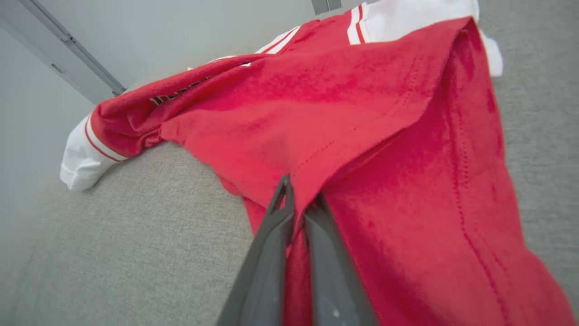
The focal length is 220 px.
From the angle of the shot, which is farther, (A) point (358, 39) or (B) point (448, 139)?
(A) point (358, 39)

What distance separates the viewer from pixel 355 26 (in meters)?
0.209

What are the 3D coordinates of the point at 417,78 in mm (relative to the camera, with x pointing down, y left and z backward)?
(-46, -71, -121)

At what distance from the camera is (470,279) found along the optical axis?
0.081 m

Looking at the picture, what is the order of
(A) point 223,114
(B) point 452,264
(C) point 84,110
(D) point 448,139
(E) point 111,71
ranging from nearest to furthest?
(B) point 452,264 < (D) point 448,139 < (A) point 223,114 < (C) point 84,110 < (E) point 111,71

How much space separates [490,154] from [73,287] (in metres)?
0.308

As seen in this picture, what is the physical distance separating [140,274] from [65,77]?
925 mm

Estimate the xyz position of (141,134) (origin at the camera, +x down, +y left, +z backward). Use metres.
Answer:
(-0.028, 0.150, -0.225)

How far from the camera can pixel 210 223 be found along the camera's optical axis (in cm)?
15.2

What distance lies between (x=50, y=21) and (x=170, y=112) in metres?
1.120

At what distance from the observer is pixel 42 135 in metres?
0.664

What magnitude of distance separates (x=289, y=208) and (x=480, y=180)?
89mm

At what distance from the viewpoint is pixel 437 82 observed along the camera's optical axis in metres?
0.114

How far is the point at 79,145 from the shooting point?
220mm

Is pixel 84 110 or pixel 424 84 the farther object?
pixel 84 110

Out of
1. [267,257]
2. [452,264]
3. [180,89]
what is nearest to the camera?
[267,257]

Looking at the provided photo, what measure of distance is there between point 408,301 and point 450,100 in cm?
10.0

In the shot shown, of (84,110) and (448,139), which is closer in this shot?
(448,139)

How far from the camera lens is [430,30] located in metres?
0.123

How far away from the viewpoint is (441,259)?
8.7 cm

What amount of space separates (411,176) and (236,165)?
0.335 feet

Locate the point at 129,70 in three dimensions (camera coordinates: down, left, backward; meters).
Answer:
(-0.398, 0.695, -0.953)

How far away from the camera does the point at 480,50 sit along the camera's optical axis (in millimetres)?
117
